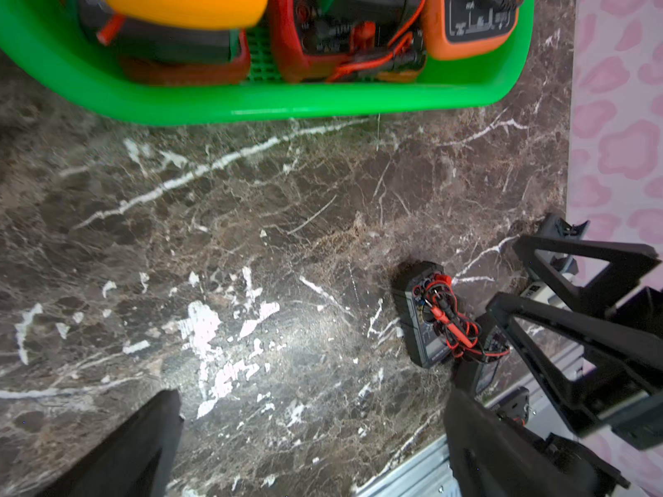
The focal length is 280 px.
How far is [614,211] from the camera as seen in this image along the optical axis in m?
0.564

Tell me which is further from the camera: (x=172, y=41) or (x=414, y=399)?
(x=414, y=399)

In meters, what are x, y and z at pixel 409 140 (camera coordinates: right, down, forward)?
(0.090, -0.119, 0.334)

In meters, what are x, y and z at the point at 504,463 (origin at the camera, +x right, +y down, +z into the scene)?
(0.043, 0.050, 0.073)

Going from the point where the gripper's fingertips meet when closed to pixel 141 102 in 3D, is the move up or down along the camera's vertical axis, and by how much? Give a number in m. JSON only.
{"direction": "up", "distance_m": 0.116}

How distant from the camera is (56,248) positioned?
0.187 m

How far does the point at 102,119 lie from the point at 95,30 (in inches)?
3.29

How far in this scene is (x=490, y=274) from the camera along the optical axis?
0.446m

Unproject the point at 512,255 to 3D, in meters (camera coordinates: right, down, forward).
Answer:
(0.288, 0.010, 0.470)

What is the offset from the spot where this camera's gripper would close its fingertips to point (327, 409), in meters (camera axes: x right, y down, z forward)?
(0.000, 0.124, 0.228)

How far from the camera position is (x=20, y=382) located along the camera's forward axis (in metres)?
0.185

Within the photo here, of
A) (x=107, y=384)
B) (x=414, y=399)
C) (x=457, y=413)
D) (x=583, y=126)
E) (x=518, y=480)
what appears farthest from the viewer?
(x=583, y=126)

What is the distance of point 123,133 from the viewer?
19.8 centimetres

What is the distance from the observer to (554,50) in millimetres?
453

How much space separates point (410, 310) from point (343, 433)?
0.531ft

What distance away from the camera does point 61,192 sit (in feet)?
0.605

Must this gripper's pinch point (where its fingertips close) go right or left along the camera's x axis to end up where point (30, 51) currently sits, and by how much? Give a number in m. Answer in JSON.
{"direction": "left", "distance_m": 0.118}

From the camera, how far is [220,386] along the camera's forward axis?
0.845ft

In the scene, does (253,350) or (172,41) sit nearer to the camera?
(172,41)

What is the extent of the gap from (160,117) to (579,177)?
741mm

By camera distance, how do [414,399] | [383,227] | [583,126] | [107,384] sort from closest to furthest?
1. [107,384]
2. [383,227]
3. [414,399]
4. [583,126]

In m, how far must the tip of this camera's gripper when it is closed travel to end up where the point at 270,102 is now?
0.143

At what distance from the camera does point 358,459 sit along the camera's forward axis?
0.358 metres

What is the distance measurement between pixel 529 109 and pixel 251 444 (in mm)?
563

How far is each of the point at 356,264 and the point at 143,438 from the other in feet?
0.861

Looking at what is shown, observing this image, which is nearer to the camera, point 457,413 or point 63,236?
point 457,413

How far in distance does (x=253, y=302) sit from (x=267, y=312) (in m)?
0.018
